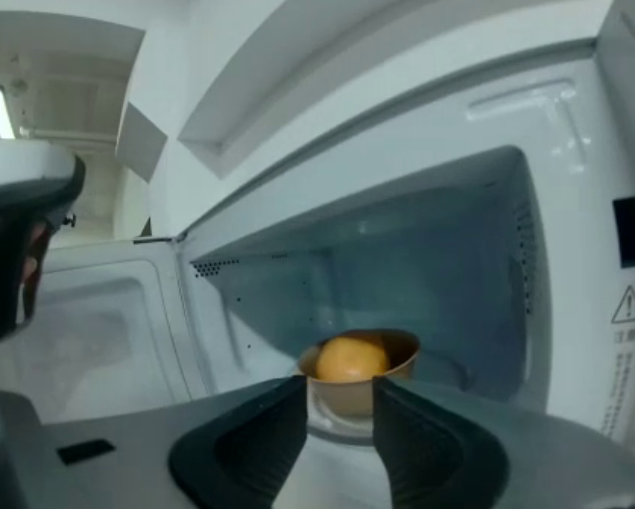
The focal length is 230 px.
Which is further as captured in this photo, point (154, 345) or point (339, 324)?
point (339, 324)

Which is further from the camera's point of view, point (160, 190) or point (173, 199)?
point (160, 190)

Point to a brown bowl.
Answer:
(348, 395)

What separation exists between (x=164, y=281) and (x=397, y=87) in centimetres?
48.2

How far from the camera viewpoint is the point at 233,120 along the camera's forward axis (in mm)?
701

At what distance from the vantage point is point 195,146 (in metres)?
0.753

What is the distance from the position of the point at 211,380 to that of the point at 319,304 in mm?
224

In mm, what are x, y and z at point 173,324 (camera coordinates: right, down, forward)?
(-153, 72, 219)

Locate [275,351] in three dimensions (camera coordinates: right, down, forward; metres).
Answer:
(-0.063, 0.142, 0.320)

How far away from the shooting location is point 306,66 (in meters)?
0.504

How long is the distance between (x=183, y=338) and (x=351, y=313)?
29.9 cm

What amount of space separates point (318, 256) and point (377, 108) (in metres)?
0.334

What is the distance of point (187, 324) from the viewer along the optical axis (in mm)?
228

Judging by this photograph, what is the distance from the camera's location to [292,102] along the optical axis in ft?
1.785

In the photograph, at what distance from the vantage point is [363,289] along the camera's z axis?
1.351ft

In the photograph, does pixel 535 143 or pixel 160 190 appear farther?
pixel 160 190

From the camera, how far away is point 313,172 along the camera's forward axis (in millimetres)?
123

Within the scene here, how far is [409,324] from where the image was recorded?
354 millimetres

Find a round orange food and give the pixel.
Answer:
(351, 357)
